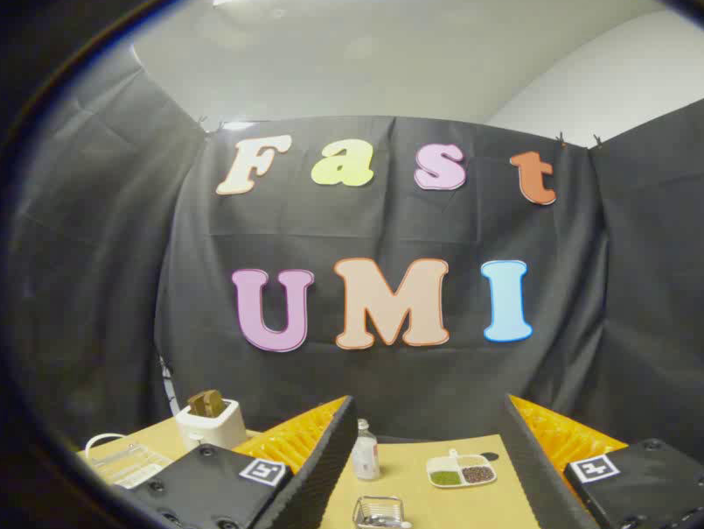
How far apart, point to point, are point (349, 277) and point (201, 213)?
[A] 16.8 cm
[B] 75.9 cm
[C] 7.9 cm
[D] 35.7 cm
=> B
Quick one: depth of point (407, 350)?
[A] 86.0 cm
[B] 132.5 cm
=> A
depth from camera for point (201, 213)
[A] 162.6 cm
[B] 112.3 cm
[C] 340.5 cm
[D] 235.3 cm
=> B
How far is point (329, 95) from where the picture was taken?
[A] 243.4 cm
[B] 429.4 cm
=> A
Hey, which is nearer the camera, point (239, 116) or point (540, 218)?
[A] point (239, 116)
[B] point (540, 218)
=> B
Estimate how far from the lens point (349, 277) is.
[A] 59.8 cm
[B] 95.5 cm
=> B
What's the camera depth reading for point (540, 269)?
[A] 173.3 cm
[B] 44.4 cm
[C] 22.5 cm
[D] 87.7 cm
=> D
